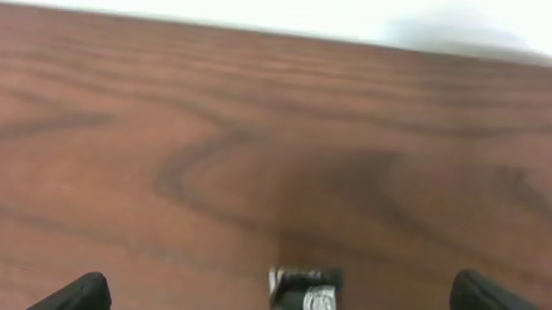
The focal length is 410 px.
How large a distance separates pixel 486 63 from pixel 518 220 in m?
0.087

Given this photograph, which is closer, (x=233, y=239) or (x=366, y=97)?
(x=233, y=239)

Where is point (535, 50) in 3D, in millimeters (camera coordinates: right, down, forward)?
(147, -59, 229)

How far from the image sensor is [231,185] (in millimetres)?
199

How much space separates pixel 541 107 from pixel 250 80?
155 mm

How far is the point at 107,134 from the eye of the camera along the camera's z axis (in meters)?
0.209

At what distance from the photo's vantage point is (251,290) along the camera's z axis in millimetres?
182

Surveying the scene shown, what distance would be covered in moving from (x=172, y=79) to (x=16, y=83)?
0.281 feet

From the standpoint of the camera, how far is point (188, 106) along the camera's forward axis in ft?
0.704

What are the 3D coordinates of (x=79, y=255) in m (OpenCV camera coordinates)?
(-0.091, 0.046, 0.187)

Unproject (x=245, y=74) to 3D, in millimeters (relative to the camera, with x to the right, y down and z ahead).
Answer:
(-17, -44, 222)

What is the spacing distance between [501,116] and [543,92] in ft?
0.097

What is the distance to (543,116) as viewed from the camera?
0.694 ft

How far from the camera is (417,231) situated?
0.190 metres

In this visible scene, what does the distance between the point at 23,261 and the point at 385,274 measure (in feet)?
0.547

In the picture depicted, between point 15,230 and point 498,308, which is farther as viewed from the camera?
point 15,230

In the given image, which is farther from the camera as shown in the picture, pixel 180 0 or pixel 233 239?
pixel 180 0

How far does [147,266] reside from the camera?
0.608 ft

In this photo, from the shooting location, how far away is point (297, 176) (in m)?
0.200

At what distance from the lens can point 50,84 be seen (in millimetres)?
220

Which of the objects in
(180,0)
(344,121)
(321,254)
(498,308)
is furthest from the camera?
(180,0)

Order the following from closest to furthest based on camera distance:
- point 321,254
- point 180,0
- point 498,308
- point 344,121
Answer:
point 498,308 < point 321,254 < point 344,121 < point 180,0

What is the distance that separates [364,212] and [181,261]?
0.088 meters
